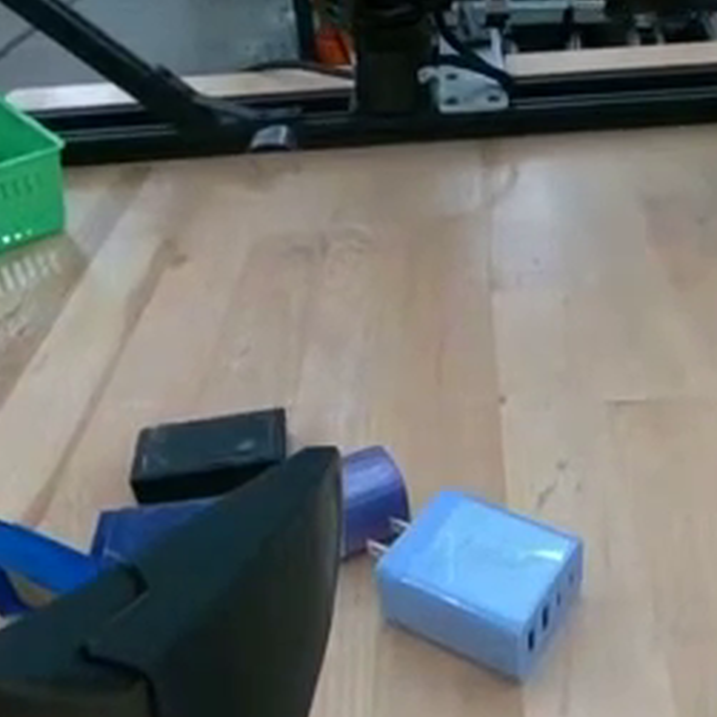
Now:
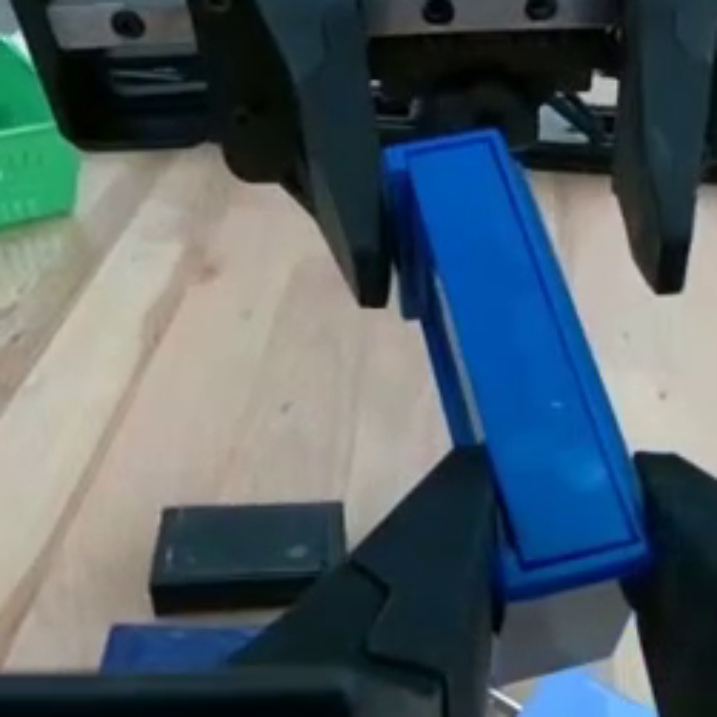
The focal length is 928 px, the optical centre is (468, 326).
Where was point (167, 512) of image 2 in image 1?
[143, 431]
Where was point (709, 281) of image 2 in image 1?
[615, 204]
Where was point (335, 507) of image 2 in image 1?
[278, 412]
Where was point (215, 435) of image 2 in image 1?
[186, 379]
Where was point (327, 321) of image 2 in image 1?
[279, 282]
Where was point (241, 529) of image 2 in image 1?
[201, 436]
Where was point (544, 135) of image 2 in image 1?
[468, 107]
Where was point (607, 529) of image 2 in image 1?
moved
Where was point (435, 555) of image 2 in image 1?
on the gripper
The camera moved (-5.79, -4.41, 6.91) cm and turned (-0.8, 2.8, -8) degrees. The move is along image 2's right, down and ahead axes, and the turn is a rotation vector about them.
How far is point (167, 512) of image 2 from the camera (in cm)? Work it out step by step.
Same point in image 1: (143, 431)
Lens distortion: small
With the camera's turn undone = (143, 431) rotated by (0.8, -2.8, 8) degrees = (81, 370)
Parallax in y = 370 - 512 = -142 px
Pixels from centre = 370 - 326 = 44 px
Depth = (focal length · move down - pixels from centre · move ahead) / parallax = (928 · (-4.41) - 44 · 6.91) / (-142) = (-4092.48 - 304.04) / (-142) = -4396.52 / (-142) = 31.0 cm
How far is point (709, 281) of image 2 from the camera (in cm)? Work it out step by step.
Same point in image 1: (615, 204)
Lens distortion: small
With the camera's turn undone = (615, 204) rotated by (0.8, -2.8, 8) degrees = (586, 210)
Parallax in x = 586 - 709 = -123 px
Pixels from centre = 586 - 468 = 118 px
Depth = (focal length · move right - pixels from centre · move ahead) / parallax = (928 · (-5.79) - 118 · 6.91) / (-123) = (-5373.12 - 815.38) / (-123) = -6188.5 / (-123) = 50.3 cm
